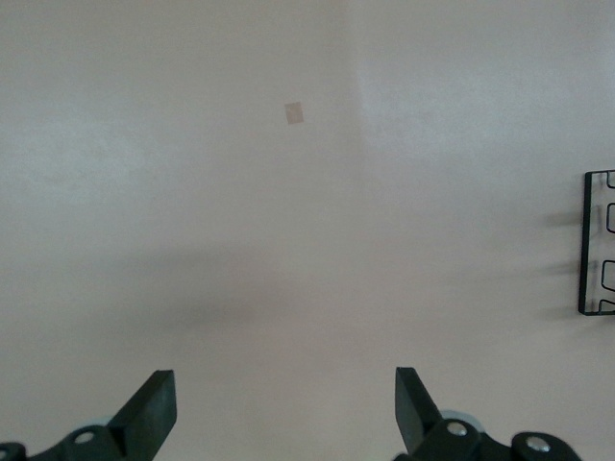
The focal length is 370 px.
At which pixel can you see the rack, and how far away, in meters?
(598, 245), 0.573 meters

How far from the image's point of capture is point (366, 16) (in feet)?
1.752

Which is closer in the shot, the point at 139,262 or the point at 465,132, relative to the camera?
the point at 465,132

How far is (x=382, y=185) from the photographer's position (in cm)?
57.0

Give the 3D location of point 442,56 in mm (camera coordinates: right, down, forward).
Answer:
(193, -261, 541)

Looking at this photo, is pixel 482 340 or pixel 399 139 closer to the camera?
pixel 399 139

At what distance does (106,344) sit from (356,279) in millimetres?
430

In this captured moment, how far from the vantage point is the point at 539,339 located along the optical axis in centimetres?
59.9

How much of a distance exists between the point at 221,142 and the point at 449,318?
1.486 ft

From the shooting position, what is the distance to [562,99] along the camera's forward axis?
1.791ft

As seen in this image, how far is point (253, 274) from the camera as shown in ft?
1.948

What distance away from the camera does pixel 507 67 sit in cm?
54.1

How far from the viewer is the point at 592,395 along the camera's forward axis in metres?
0.610

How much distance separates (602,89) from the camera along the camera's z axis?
54.3 cm

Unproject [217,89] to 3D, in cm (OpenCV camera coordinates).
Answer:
(-13.8, -21.6, 55.3)

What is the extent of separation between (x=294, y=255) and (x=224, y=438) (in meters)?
0.344

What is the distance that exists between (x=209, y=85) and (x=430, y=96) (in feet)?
1.079
